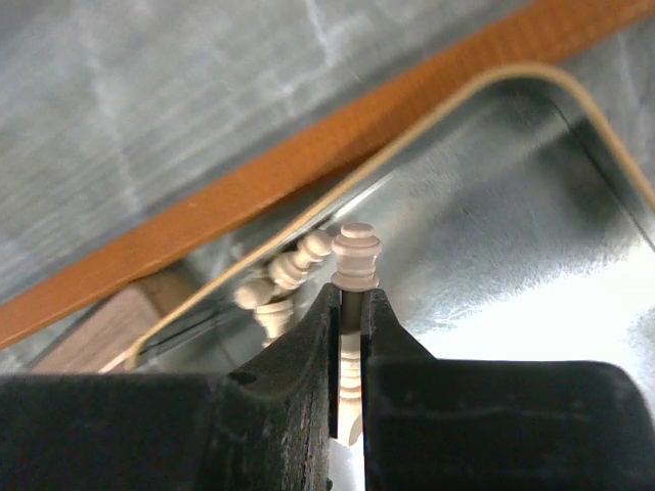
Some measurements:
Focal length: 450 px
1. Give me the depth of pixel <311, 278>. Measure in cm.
19.4 centimetres
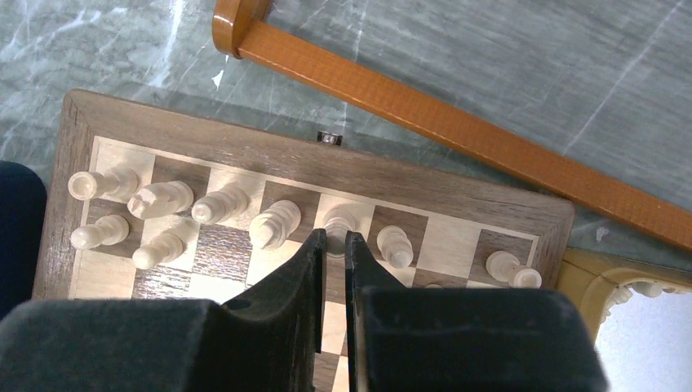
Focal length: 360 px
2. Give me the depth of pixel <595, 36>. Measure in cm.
21.3 centimetres
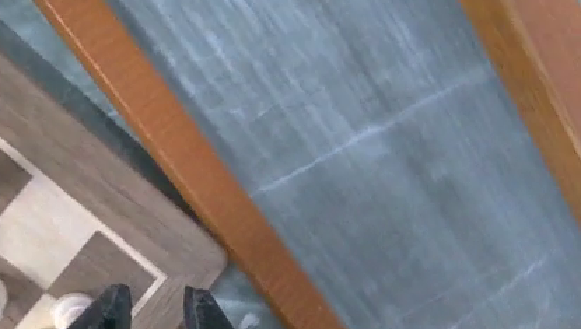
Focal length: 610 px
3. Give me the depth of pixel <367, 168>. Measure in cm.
30.1 centimetres
